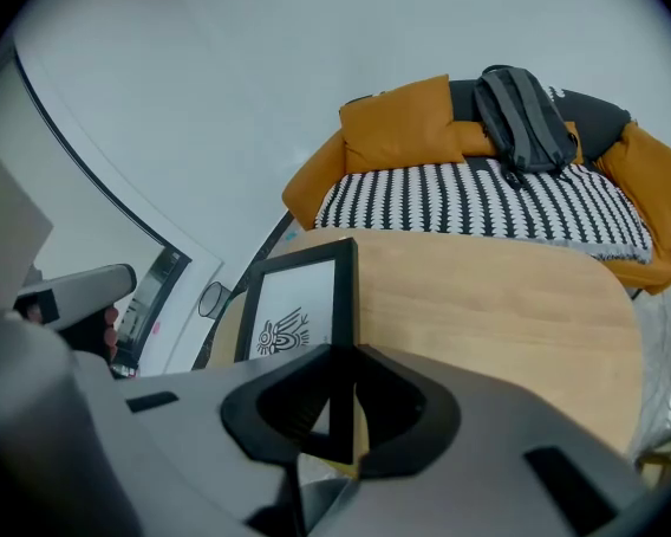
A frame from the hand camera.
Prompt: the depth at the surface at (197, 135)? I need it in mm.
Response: 773 mm

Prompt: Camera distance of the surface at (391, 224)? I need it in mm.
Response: 551 mm

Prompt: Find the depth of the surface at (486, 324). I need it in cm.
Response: 23.6 cm

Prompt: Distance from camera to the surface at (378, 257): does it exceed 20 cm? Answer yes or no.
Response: Yes

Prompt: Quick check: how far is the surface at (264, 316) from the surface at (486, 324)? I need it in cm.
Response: 32.9 cm

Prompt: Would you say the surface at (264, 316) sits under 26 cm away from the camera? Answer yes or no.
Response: Yes

